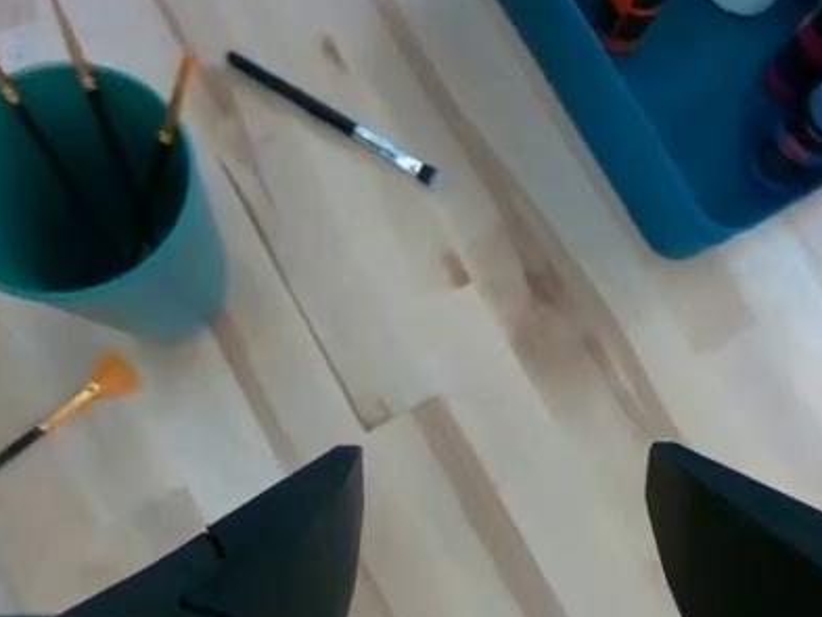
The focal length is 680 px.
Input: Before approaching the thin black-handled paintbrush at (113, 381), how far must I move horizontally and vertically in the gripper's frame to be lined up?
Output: Left 179 millimetres; down 70 millimetres
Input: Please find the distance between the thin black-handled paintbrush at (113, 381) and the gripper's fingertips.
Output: 286 millimetres
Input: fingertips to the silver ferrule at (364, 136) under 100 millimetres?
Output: Nope
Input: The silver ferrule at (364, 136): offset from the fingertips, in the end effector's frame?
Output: Left 60 millimetres; up 41 millimetres; forward 290 millimetres
